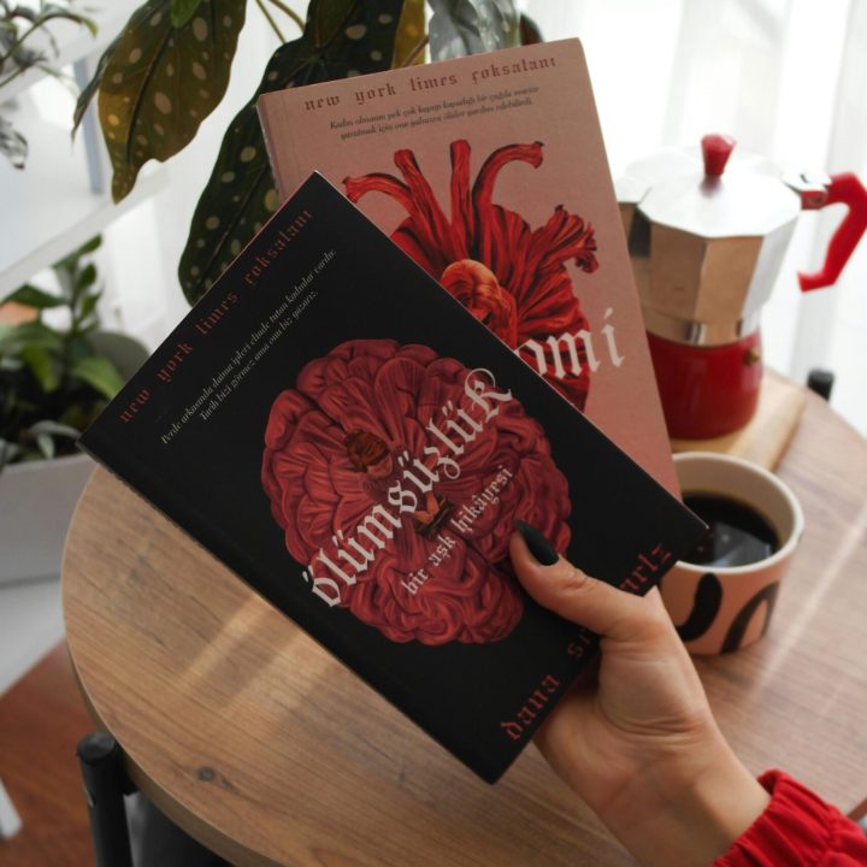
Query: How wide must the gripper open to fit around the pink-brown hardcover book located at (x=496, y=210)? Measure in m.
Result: about 0.115 m
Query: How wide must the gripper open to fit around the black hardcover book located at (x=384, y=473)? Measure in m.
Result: about 0.135 m
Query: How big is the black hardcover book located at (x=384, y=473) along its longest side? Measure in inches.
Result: about 8.0 in
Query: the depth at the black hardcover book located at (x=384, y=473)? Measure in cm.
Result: about 70.4 cm
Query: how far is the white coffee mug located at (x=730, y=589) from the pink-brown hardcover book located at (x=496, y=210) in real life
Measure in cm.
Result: about 19.3 cm
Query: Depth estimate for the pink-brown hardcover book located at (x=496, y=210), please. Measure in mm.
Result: about 780 mm
